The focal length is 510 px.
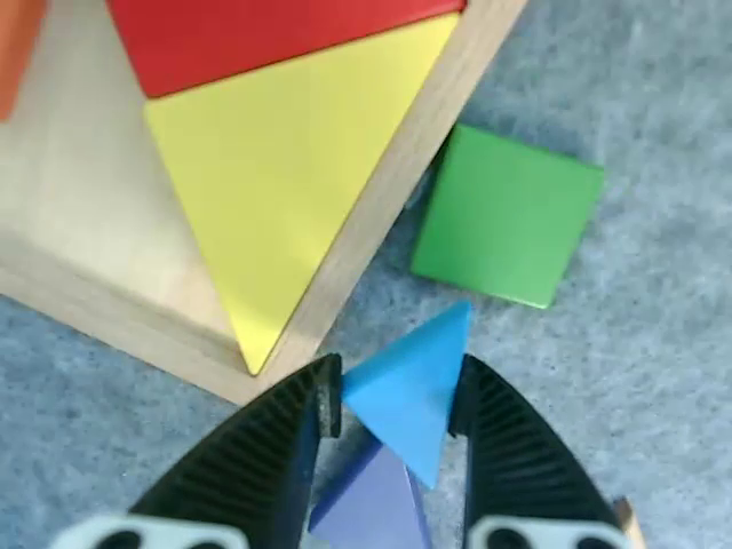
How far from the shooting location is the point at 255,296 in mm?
126

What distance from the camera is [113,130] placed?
0.391ft

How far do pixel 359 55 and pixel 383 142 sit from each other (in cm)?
1.8

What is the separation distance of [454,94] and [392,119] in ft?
0.046

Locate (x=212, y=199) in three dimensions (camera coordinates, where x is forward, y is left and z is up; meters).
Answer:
(0.117, 0.038, 0.017)

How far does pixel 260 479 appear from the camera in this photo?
8.4 centimetres

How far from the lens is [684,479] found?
6.16 inches

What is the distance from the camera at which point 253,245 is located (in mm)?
121

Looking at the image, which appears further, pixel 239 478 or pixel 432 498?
pixel 432 498

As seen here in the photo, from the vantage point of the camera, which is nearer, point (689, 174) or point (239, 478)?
point (239, 478)

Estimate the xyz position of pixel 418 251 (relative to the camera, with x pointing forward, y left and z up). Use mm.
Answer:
(121, -9, 6)

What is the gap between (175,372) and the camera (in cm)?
13.4

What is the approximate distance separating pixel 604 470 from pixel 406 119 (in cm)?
12.0

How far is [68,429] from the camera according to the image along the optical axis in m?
0.151

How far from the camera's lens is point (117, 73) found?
11.5 cm

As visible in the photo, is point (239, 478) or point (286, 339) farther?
point (286, 339)

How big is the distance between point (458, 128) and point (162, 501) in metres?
0.090
